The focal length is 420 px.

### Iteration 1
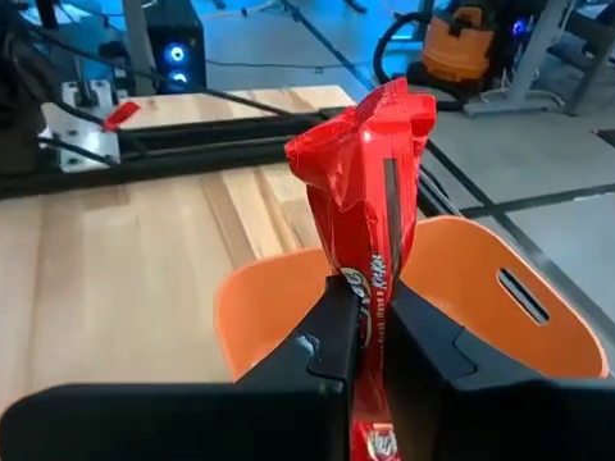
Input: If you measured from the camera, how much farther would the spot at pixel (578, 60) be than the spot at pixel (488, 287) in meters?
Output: Around 2.15 metres.

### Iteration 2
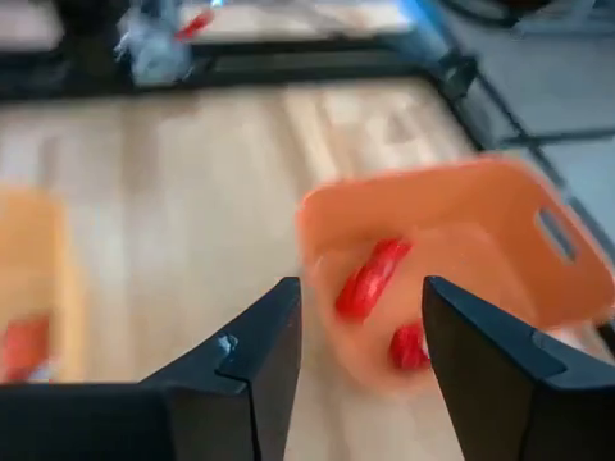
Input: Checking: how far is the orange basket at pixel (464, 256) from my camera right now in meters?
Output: Around 0.36 metres.
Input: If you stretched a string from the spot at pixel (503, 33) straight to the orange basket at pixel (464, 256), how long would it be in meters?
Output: Around 2.39 metres.
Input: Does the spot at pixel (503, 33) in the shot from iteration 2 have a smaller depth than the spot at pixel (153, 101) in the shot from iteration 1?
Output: No.
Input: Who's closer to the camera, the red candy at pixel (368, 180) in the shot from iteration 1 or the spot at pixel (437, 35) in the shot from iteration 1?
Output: The red candy at pixel (368, 180) in the shot from iteration 1.
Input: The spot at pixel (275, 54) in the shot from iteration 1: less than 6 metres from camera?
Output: Yes.
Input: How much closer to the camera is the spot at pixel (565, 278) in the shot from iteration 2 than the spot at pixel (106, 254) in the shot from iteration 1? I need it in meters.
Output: 0.05 metres.
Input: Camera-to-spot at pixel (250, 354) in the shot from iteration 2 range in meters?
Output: Around 0.07 metres.
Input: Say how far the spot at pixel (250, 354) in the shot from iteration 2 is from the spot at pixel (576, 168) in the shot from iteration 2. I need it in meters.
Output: Around 1.98 metres.
